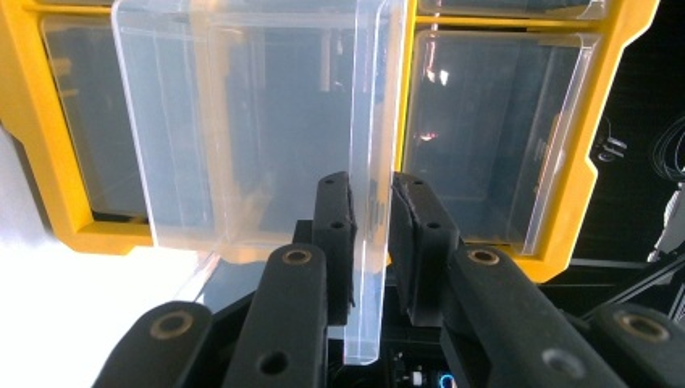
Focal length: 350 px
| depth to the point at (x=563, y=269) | 20 cm. |
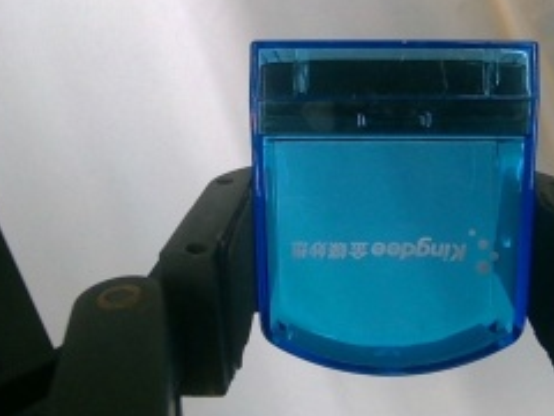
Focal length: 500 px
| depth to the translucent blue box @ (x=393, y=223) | 9 cm. |
